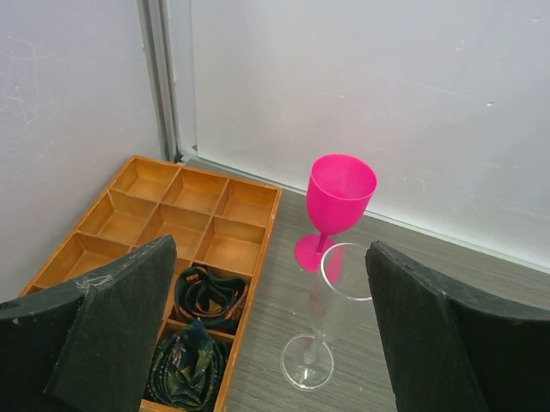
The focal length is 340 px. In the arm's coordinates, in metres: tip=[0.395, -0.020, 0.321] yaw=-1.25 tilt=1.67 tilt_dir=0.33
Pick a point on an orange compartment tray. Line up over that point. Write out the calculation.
Orange compartment tray: pixel (172, 206)
Spot straight below the gripper: below the picture
Offset right in the picture ≈ -0.120 m
Offset up in the picture ≈ 0.264 m
Picture right, in the arm's axes = (cos(yaw), sin(yaw)) = (cos(-1.25), sin(-1.25)) = (0.315, -0.949)
Picture up, in the arm's axes = (-sin(yaw), cos(yaw)) = (0.949, 0.315)
Move = offset right * picture right + offset up * picture up = -0.120 * (0.315, -0.949) + 0.264 * (0.949, 0.315) = (0.213, 0.197) m
New position = tip + move = (0.395, -0.020) + (0.213, 0.197) = (0.608, 0.177) m
Length of the move = sqrt(0.213^2 + 0.197^2) = 0.290 m
Lined up before the move (within 0.02 m)? 0.290 >= 0.02, so no
